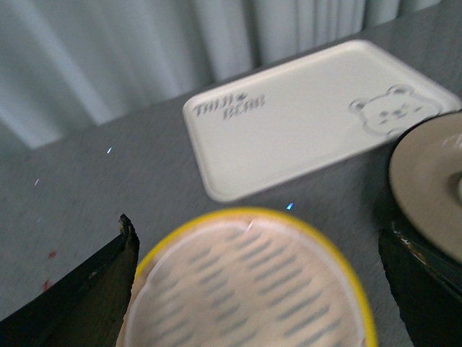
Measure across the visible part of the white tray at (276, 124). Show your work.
Actual size ~ 39.7 cm
Opposite edges: (195, 154), (419, 73)
Size in the image = sqrt((419 - 195)**2 + (154 - 73)**2) = 238 px
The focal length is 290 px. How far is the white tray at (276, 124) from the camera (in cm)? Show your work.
Depth = focal length * actual size / size in the image = 290 * 39.7 / 238 = 48.4 cm
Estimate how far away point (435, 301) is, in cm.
7.4
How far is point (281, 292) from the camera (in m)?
0.278
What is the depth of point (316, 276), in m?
0.279
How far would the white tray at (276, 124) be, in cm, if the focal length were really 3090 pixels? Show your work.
Depth = focal length * actual size / size in the image = 3090 * 39.7 / 238 = 515.4 cm
